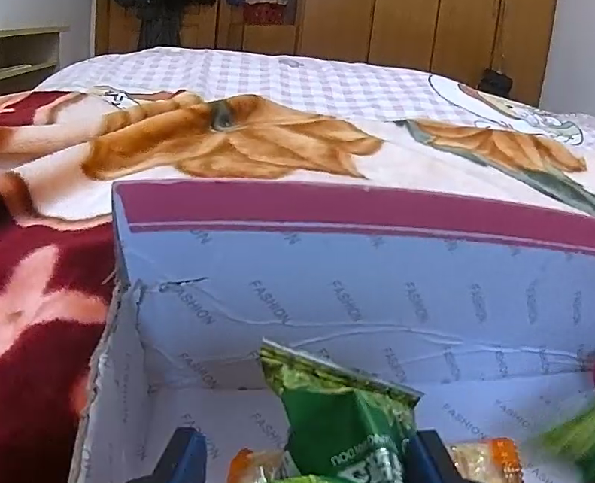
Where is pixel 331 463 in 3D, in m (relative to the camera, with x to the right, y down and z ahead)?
(0.008, 0.052, 0.100)

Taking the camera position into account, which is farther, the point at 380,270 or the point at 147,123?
the point at 147,123

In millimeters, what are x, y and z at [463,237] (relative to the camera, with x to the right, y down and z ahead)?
(56, -3, 150)

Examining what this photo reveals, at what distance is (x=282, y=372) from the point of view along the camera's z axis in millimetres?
119

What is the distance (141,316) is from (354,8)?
277.0 centimetres

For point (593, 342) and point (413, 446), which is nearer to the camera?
point (413, 446)

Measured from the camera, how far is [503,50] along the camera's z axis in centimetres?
259.1

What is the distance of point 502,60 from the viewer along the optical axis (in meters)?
2.618

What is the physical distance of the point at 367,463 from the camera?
97 millimetres

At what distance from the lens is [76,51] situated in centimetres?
268.7

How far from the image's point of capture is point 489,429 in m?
0.169

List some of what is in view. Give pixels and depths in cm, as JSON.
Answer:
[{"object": "open cardboard box", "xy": [398, 289], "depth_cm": 16.1}, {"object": "green snack packet", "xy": [344, 431], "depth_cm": 10.3}]

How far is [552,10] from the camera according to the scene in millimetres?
2448

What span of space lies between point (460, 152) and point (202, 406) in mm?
519

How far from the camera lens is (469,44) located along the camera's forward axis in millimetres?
2583

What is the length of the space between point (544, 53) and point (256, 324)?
3.218 meters

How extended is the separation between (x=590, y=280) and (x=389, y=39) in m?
2.749

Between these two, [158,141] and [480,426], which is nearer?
[480,426]
